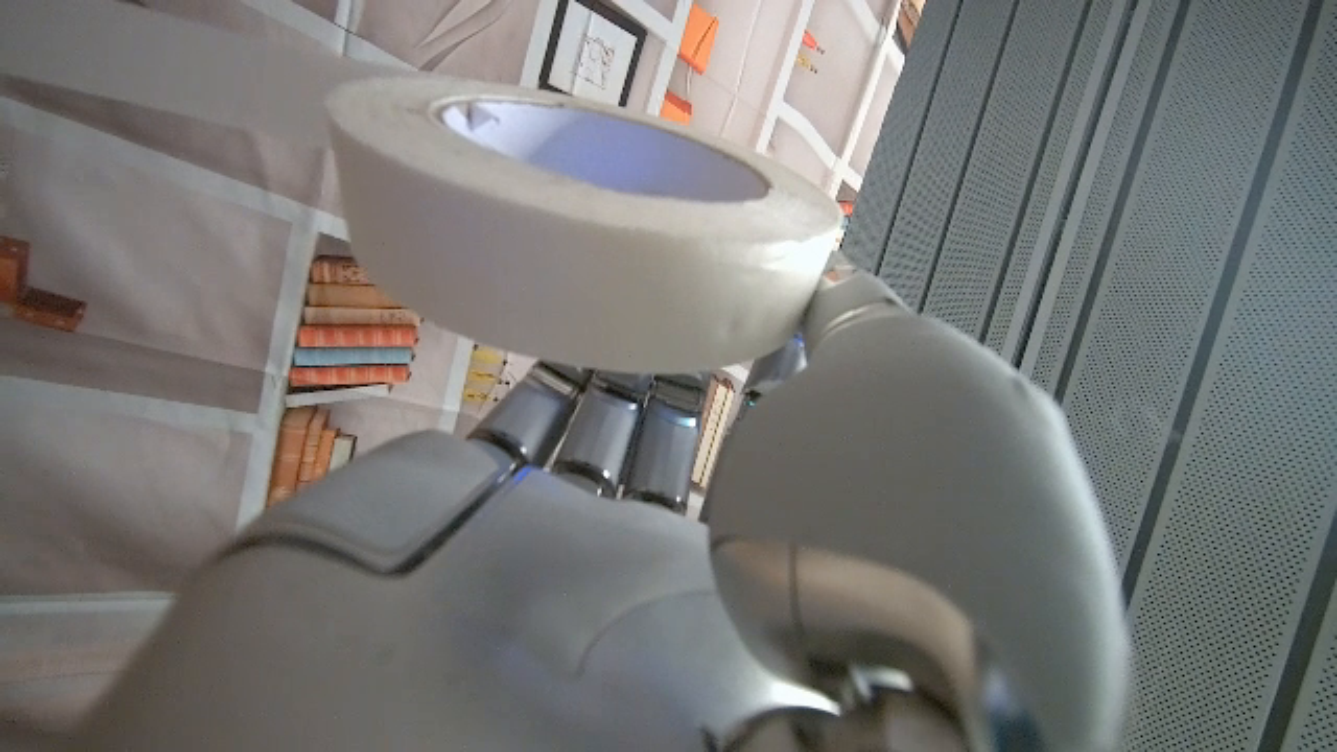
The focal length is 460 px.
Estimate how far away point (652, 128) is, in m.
0.14
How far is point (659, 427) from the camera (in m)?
0.13
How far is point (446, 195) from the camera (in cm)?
6.9
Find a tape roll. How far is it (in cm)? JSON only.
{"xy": [611, 243], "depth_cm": 7.0}
